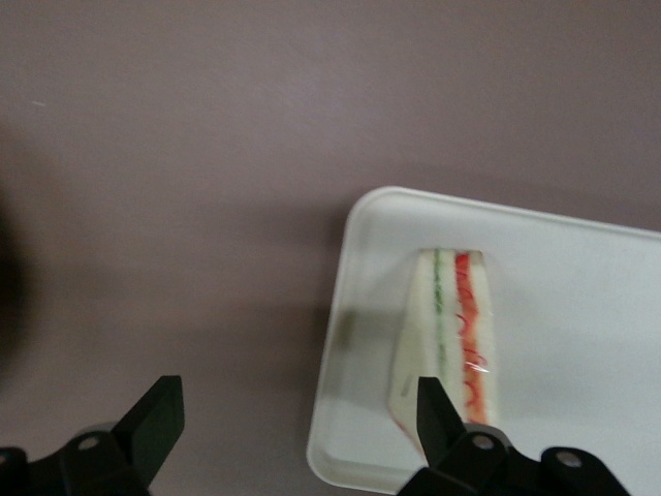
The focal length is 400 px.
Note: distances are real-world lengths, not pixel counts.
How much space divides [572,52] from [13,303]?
1.549ft

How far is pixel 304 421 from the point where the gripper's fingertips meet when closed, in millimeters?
212

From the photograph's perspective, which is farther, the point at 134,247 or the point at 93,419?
the point at 93,419

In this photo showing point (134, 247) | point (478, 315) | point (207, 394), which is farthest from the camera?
point (207, 394)

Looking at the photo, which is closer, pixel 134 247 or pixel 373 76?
pixel 373 76

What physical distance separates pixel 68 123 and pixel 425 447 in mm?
324

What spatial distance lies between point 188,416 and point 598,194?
383mm

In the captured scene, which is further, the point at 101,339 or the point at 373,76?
the point at 101,339

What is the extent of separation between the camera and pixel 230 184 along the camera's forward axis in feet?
1.00

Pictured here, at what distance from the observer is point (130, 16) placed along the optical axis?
0.28m

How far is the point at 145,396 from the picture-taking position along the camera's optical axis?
0.423ft

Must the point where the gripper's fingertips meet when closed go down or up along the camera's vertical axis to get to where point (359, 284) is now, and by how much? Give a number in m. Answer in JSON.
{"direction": "up", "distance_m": 0.028}

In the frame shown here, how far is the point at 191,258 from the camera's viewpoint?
32.0cm

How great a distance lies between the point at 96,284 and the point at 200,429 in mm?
155

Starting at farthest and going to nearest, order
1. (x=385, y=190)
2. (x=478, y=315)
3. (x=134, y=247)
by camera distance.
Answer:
(x=134, y=247), (x=385, y=190), (x=478, y=315)

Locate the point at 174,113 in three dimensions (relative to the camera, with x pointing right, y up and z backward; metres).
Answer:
(-0.117, 0.103, -0.294)

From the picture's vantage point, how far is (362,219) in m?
0.30

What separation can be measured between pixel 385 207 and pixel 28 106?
275mm

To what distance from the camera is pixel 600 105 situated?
0.28 m

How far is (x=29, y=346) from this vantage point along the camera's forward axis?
0.34 m

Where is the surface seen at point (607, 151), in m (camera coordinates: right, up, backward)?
(0.202, 0.075, -0.292)

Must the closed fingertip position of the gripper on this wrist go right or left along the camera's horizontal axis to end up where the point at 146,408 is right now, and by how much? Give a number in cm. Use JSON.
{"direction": "left", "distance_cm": 4.5}

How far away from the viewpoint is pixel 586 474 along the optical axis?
90 mm

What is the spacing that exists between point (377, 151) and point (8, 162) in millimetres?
281

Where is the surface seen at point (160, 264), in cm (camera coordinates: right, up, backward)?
(-13.9, -0.9, -32.1)

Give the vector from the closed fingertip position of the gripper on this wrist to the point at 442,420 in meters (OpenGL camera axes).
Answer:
(0.044, 0.004, 0.048)

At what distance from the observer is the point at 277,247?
1.037 ft
